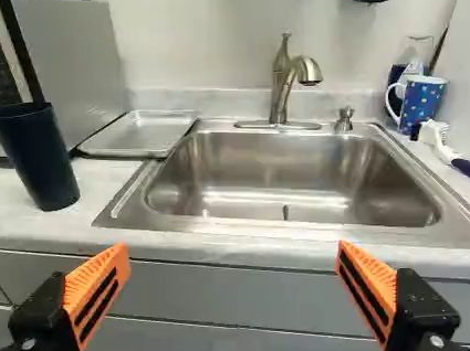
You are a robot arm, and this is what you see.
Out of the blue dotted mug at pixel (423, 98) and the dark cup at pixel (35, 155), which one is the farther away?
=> blue dotted mug
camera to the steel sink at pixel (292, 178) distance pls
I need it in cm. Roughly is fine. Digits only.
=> 82
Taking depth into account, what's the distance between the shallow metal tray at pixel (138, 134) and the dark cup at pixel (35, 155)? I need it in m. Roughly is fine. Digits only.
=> 0.38
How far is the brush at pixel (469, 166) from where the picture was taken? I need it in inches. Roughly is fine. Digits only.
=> 21
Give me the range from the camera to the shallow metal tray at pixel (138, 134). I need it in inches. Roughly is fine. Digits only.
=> 30
